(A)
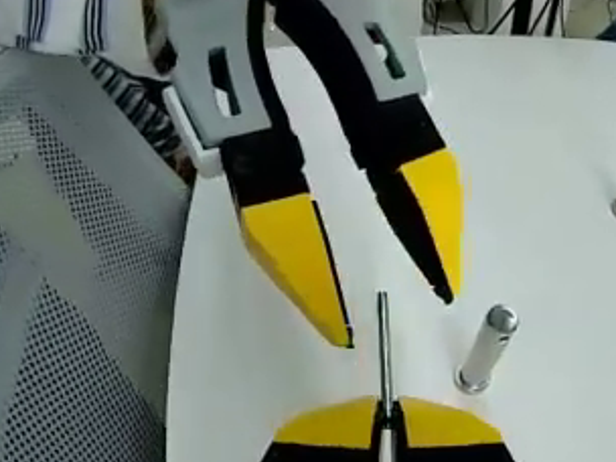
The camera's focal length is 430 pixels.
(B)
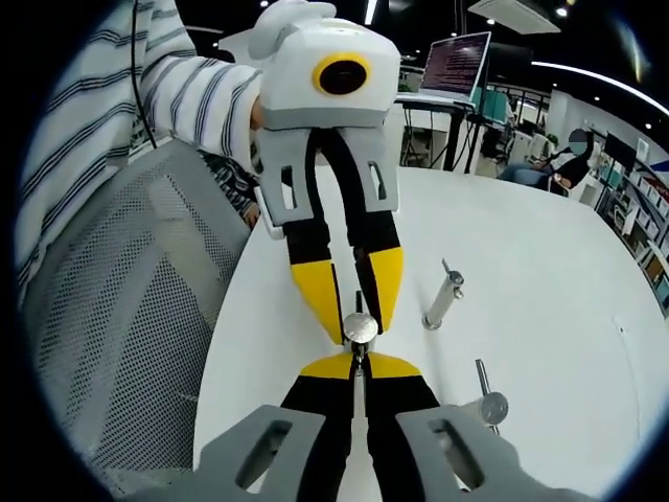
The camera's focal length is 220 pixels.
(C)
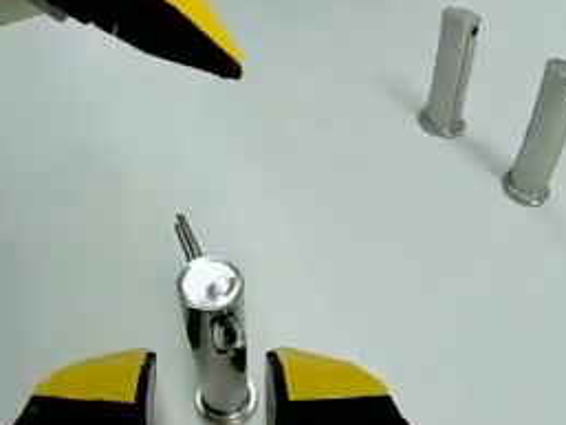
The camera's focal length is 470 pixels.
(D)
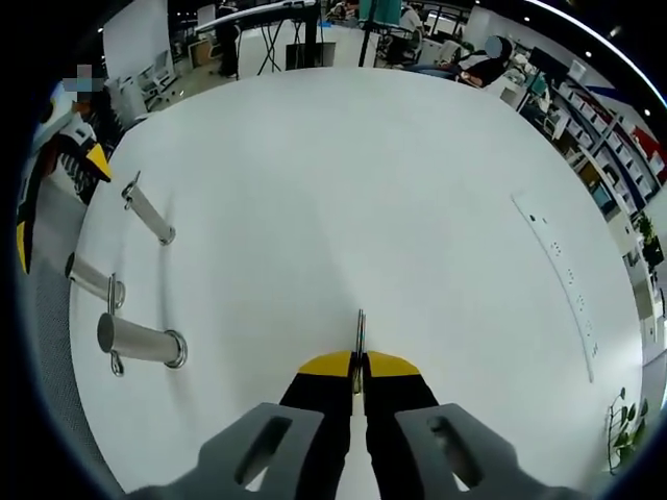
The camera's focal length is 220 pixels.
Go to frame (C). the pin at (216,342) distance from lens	9.4 cm
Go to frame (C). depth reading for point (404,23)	35.0 cm
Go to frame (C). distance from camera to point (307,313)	15.9 cm
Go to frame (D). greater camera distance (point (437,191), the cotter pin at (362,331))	point (437,191)
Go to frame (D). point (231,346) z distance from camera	11.5 cm
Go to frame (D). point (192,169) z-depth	17.8 cm
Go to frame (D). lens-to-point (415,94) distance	32.7 cm
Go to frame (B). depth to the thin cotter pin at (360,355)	11.4 cm
